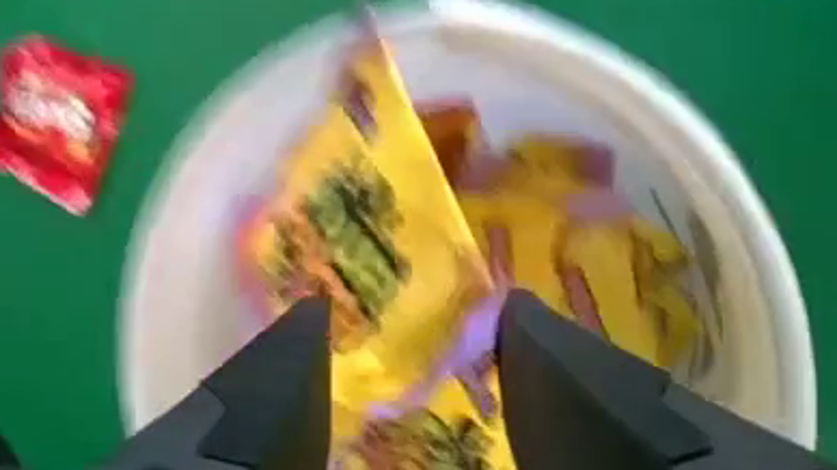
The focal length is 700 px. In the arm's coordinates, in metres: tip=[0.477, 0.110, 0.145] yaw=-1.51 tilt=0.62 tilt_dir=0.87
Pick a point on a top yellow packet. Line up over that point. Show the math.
Top yellow packet: pixel (359, 238)
Where the gripper would land: (462, 313)
Error right in the picture ~ -0.021 m
Error up in the picture ~ 0.013 m
Picture right, in the arm's axes = (cos(yaw), sin(yaw)) = (cos(-1.51), sin(-1.51)) = (0.061, -0.998)
Picture up, in the arm's axes = (-sin(yaw), cos(yaw)) = (0.998, 0.061)
Move = error right * picture right + error up * picture up = -0.021 * (0.061, -0.998) + 0.013 * (0.998, 0.061) = (0.012, 0.022) m
New position = tip + move = (0.477, 0.110) + (0.012, 0.022) = (0.489, 0.132) m
Length of the move = sqrt(0.012**2 + 0.022**2) = 0.025 m
Lined up already (within 0.02 m)? 0.025 >= 0.02, so no
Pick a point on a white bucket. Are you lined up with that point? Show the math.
White bucket: pixel (495, 52)
Where the gripper would land: (462, 313)
Error right in the picture ~ 0.000 m
Error up in the picture ~ 0.052 m
Picture right, in the arm's axes = (cos(yaw), sin(yaw)) = (cos(-1.51), sin(-1.51)) = (0.061, -0.998)
Picture up, in the arm's axes = (-sin(yaw), cos(yaw)) = (0.998, 0.061)
Move = error right * picture right + error up * picture up = 0.000 * (0.061, -0.998) + 0.052 * (0.998, 0.061) = (0.052, 0.003) m
New position = tip + move = (0.477, 0.110) + (0.052, 0.003) = (0.529, 0.113) m
Length of the move = sqrt(0.052**2 + 0.003**2) = 0.052 m
Lined up (within 0.02 m)? 0.052 >= 0.02, so no
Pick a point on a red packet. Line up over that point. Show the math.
Red packet: pixel (44, 141)
Where the gripper would land: (462, 313)
Error right in the picture ~ -0.247 m
Error up in the picture ~ 0.061 m
Picture right, in the arm's axes = (cos(yaw), sin(yaw)) = (cos(-1.51), sin(-1.51)) = (0.061, -0.998)
Picture up, in the arm's axes = (-sin(yaw), cos(yaw)) = (0.998, 0.061)
Move = error right * picture right + error up * picture up = -0.247 * (0.061, -0.998) + 0.061 * (0.998, 0.061) = (0.046, 0.250) m
New position = tip + move = (0.477, 0.110) + (0.046, 0.250) = (0.523, 0.360) m
Length of the move = sqrt(0.046**2 + 0.250**2) = 0.254 m
Lined up already (within 0.02 m)? 0.254 >= 0.02, so no
